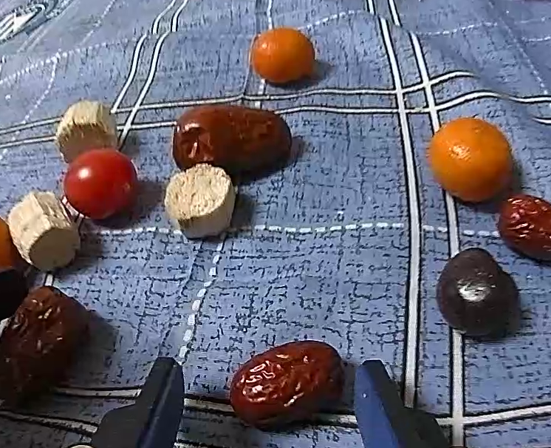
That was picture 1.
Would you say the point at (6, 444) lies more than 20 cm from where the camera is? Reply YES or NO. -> NO
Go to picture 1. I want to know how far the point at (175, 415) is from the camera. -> 9.8 cm
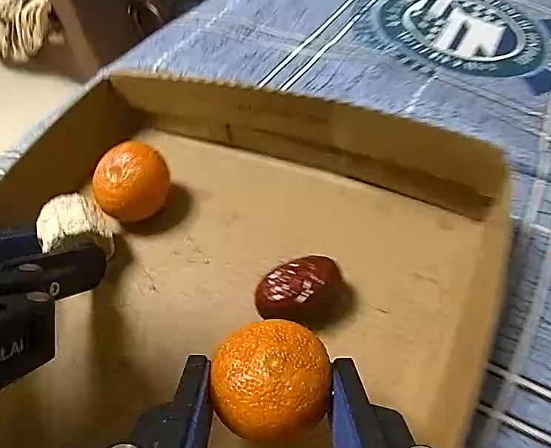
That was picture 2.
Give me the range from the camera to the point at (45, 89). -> 177.2 cm
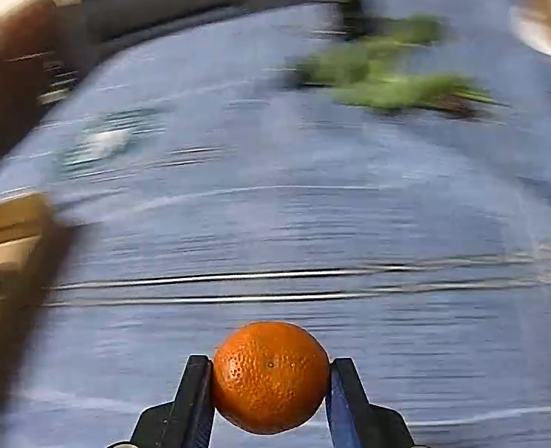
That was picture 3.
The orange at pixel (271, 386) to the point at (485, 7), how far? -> 54.0 cm
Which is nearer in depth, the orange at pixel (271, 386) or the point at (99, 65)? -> The orange at pixel (271, 386)
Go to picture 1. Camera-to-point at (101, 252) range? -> 17.5 cm
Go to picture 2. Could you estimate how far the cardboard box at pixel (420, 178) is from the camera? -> 18.0 cm
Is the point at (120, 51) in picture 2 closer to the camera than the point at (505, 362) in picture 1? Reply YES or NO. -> NO
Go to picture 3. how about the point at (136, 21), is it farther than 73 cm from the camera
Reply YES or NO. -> YES
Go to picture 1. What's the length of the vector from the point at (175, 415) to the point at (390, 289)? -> 8.0 cm
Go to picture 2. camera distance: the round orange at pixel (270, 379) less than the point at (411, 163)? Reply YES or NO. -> YES
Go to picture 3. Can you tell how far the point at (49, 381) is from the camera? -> 23.9 cm
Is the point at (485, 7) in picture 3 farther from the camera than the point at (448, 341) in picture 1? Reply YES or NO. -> YES
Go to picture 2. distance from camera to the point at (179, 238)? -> 19.2 cm
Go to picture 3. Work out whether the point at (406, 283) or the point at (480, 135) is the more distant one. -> The point at (480, 135)
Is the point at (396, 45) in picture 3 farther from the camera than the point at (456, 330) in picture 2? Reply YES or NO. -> YES
